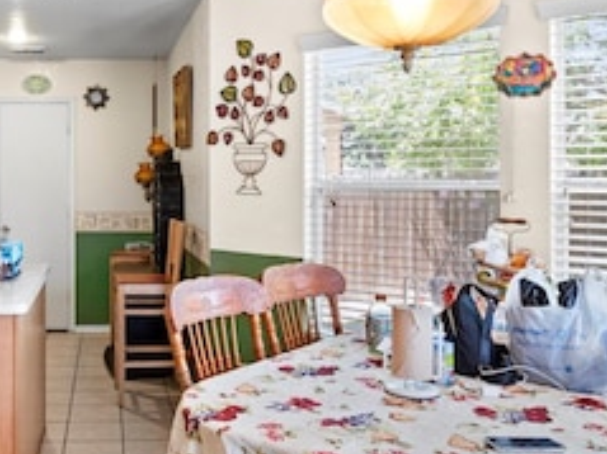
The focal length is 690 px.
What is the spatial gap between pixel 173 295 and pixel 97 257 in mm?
3829

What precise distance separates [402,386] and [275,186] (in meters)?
1.74

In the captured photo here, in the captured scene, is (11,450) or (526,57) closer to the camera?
(11,450)

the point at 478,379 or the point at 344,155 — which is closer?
the point at 478,379

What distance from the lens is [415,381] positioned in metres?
2.07

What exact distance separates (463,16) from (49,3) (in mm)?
2835

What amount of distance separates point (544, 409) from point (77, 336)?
436cm

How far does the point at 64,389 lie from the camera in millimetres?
4222

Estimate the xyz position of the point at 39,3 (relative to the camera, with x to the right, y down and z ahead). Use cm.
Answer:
(-152, -129, 370)

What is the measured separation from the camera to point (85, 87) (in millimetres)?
5554

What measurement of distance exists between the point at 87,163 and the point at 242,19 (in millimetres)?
2609

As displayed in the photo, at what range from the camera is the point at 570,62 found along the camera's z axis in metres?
2.90

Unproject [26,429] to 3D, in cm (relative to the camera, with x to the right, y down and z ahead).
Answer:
(-109, 81, 263)

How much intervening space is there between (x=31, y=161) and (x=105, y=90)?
869mm

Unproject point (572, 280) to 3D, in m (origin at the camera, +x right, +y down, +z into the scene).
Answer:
(0.74, 0.14, 2.27)

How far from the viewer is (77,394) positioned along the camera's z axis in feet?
13.6

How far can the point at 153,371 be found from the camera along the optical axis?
438 centimetres

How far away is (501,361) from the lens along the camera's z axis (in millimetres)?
2323

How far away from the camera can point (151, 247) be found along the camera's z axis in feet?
17.3

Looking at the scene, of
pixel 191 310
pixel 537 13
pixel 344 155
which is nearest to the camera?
pixel 191 310

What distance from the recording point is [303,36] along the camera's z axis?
3.42 metres

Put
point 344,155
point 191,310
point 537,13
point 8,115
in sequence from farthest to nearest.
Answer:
point 8,115 → point 344,155 → point 537,13 → point 191,310

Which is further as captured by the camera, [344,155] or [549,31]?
[344,155]
